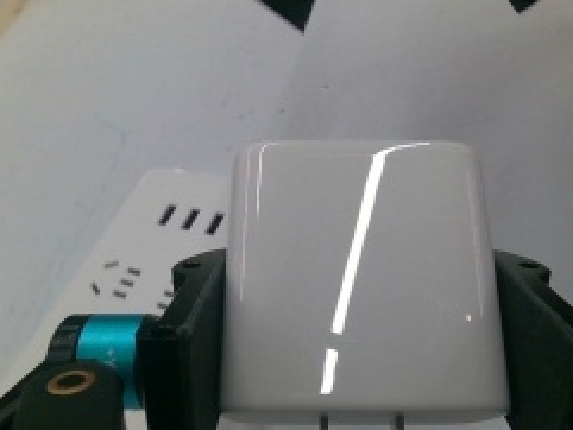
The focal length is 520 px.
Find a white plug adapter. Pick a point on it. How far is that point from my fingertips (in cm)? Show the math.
Where the fingertips would meet: at (353, 319), depth ≈ 11.4 cm
White plug adapter: at (362, 345), depth ≈ 9.1 cm
Forward = object depth − fingertip depth = 9.1 − 11.4 = -2.3 cm
Right of the fingertips ≈ 0.0 cm
Down from the fingertips ≈ 0.3 cm
Total distance = √(forward² + right² + down²) = √((-2.3)² + 0.0² + 0.3²) = 2.3 cm
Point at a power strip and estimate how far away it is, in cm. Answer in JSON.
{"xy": [167, 226], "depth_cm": 25.0}
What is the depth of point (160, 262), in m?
0.238
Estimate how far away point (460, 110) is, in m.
0.292
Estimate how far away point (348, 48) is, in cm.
34.8
